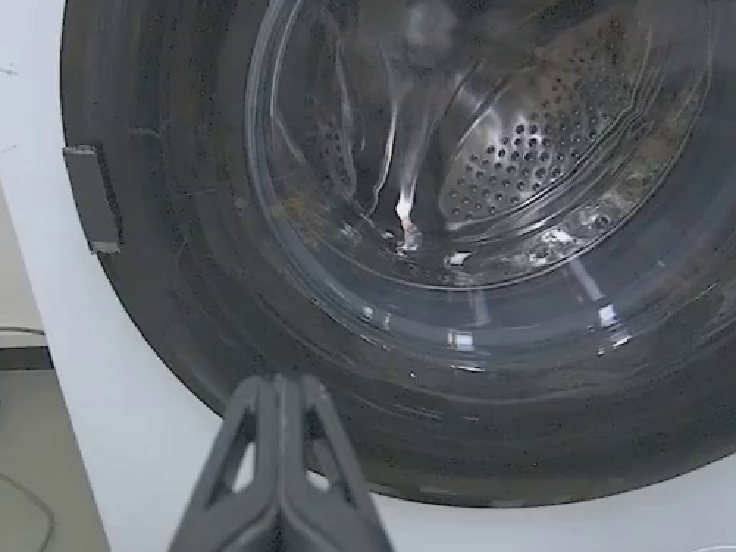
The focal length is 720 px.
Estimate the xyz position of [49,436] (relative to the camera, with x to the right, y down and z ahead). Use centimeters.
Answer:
(-45.9, 23.0, 97.9)

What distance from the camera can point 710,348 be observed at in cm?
46.3

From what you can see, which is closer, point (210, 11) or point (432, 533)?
point (210, 11)

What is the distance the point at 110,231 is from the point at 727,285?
1.208ft

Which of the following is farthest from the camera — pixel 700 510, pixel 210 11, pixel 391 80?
pixel 700 510

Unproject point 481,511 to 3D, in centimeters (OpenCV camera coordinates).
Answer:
(8.7, 18.4, 55.6)

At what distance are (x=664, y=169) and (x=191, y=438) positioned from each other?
1.211 ft

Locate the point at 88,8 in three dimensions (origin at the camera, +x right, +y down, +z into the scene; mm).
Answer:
(-141, -135, 365)

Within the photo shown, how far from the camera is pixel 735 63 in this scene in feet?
1.44

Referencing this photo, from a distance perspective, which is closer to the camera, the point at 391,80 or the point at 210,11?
the point at 210,11

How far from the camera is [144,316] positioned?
1.445 feet

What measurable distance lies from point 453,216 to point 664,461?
0.701 feet

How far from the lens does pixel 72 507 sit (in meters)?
0.85

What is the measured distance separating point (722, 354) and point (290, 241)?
0.913 feet

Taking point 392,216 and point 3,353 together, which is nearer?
point 392,216

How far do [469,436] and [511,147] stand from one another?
19.1 centimetres

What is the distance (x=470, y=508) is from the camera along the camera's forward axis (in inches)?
19.76

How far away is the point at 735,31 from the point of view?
1.405ft

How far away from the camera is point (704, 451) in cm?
47.8

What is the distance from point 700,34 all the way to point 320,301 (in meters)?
0.27

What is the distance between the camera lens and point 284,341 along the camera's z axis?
464 millimetres

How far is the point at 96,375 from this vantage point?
49.4 centimetres

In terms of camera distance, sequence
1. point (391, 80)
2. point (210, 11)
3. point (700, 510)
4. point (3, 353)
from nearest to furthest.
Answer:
point (210, 11) < point (391, 80) < point (700, 510) < point (3, 353)
